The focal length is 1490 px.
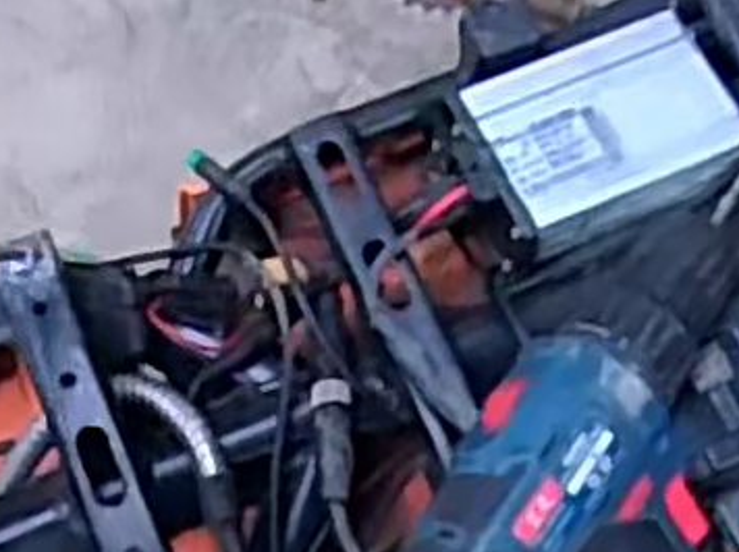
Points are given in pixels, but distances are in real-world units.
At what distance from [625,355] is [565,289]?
7.9cm

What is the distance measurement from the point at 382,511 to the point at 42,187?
1.312ft

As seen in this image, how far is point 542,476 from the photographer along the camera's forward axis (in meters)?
0.478

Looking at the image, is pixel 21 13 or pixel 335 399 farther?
pixel 21 13

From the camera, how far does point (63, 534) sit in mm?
551

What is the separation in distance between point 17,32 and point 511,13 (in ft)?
1.407

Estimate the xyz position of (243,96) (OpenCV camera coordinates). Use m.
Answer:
(-0.076, -0.109, 0.907)

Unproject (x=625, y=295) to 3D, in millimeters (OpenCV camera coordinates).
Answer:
(89, 7, 518)

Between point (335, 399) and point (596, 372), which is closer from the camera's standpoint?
point (596, 372)

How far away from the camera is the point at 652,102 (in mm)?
590

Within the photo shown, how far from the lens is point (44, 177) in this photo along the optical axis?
885 millimetres

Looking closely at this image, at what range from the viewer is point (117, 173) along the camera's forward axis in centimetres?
88.8

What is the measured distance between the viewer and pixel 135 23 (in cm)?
92.4

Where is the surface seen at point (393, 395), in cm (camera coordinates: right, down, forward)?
(0.9, 4.5, 56.2)

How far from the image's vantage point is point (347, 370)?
56.4 cm

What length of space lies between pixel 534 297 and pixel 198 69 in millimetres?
402

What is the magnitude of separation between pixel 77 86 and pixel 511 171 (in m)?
0.416

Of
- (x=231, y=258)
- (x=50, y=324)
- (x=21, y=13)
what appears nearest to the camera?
(x=50, y=324)

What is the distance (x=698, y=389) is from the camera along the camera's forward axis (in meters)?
0.545

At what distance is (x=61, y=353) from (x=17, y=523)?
7.0 cm

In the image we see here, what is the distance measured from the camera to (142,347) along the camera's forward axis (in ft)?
1.833

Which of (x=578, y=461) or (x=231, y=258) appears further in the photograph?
(x=231, y=258)

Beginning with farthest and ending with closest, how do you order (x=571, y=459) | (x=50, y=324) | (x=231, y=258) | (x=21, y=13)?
(x=21, y=13), (x=231, y=258), (x=50, y=324), (x=571, y=459)
